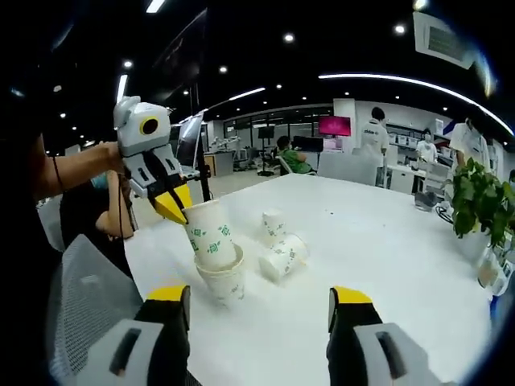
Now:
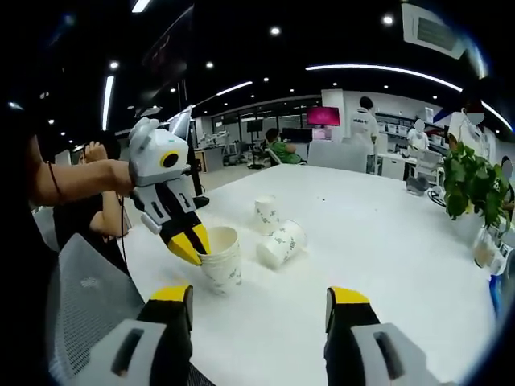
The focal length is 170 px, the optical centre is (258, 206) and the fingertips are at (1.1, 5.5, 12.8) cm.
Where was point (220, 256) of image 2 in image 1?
[222, 272]
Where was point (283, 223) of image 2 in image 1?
[287, 237]
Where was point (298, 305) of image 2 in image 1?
[297, 319]
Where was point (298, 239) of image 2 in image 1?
[299, 252]
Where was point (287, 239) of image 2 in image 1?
[286, 250]
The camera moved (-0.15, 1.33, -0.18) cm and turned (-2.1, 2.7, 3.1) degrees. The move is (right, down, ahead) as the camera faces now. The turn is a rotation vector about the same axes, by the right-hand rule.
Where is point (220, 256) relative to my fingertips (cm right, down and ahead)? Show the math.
In image 1: (222, 272)
Lens distortion: too large to triangulate
Estimated depth ≈ 20.5 cm
Right of the camera ≈ -4.8 cm
Down from the camera ≈ 6.4 cm
Offset = (right, down, depth) - fingertips = (-4.8, 6.4, 20.5) - (1.1, 5.5, 12.8) = (-5.9, 0.9, 7.7) cm
Would the fingertips close on that exact spot? no
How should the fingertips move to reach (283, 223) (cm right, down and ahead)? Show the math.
In image 1: (287, 237)
Lens distortion: small
Without the rotation = (287, 237) rotated by (2.1, -2.7, -3.1) degrees = (280, 229)
Shift in y = 229 - 223 = 6 px, too small to triangulate
Estimated depth ≈ 34.1 cm
Right of the camera ≈ 5.2 cm
Down from the camera ≈ 3.5 cm
Offset = (right, down, depth) - fingertips = (5.2, 3.5, 34.1) - (1.1, 5.5, 12.8) = (4.1, -2.0, 21.3) cm
Would the fingertips close on that exact spot? no
